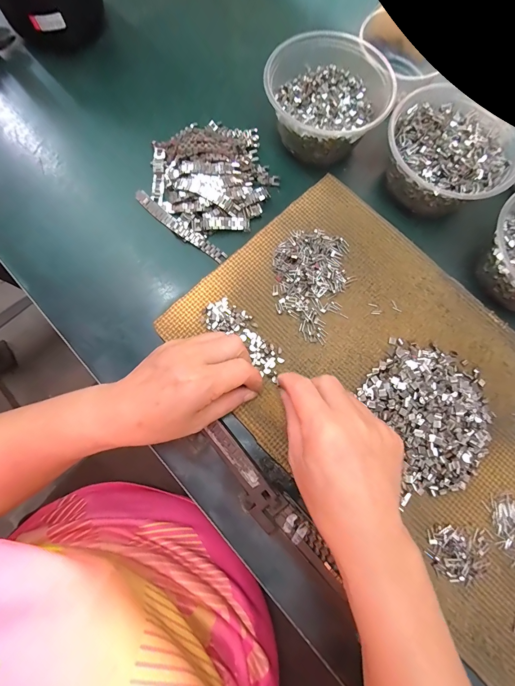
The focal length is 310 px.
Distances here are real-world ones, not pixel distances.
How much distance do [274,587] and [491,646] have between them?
182mm

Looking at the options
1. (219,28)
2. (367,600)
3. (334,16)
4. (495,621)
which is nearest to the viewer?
(367,600)

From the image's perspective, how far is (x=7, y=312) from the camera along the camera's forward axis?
95.1cm

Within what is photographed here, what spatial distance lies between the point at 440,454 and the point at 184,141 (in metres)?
0.41

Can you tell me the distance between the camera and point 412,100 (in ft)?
1.04

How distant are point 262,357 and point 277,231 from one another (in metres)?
0.14

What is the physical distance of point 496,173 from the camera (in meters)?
0.31

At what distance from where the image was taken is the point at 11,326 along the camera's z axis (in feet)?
3.49

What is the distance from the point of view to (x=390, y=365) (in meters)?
0.30

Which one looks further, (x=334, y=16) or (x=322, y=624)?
(x=334, y=16)

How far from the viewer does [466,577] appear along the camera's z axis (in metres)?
0.26

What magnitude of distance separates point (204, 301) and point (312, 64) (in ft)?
0.98

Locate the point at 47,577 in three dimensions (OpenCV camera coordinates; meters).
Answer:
(-0.122, 0.136, 0.178)

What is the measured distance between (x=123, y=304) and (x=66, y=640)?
256mm

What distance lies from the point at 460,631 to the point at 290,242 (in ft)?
1.24

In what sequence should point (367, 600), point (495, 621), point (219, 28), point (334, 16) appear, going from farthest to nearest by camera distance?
1. point (334, 16)
2. point (219, 28)
3. point (495, 621)
4. point (367, 600)

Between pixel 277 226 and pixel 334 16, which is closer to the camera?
pixel 277 226

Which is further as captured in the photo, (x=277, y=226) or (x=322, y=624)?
(x=277, y=226)

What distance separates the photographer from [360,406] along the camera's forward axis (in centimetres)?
22.5

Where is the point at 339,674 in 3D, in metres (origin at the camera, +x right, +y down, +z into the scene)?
(0.066, 0.266, 0.247)

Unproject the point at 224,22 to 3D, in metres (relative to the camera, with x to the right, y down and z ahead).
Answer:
(-0.046, -0.440, 0.421)

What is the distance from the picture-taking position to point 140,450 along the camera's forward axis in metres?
0.44

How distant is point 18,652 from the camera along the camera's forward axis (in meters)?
0.15
